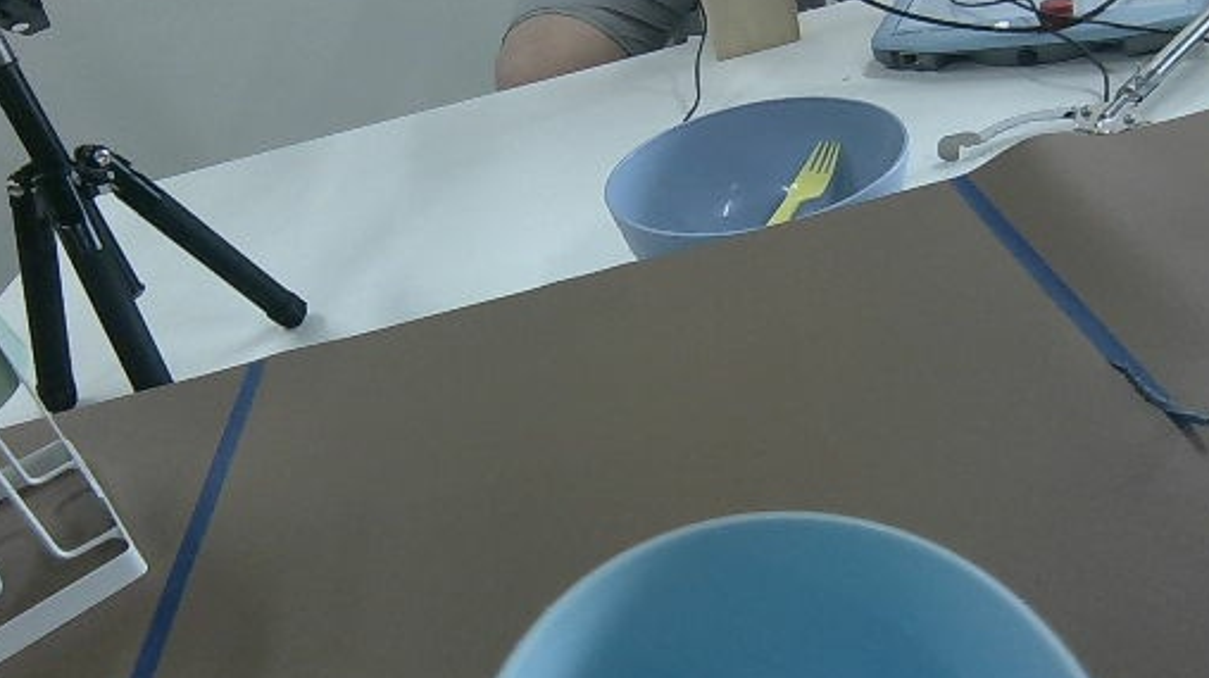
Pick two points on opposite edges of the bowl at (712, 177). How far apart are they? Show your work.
Real size ≈ 19.5 cm
Edge pixels: (607, 206), (903, 126)
Size in the image = sqrt((903 - 607)^2 + (206 - 126)^2) = 307 px
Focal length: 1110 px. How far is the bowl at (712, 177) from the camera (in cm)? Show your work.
Distance from the camera = focal length * real size / size in the image = 1110 * 19.5 / 307 = 70.5 cm
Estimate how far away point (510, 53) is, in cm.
127.1
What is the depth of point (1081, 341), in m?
0.468
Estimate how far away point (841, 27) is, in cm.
115.2
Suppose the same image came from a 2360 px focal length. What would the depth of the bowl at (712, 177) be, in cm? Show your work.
Distance from the camera = focal length * real size / size in the image = 2360 * 19.5 / 307 = 149.9 cm
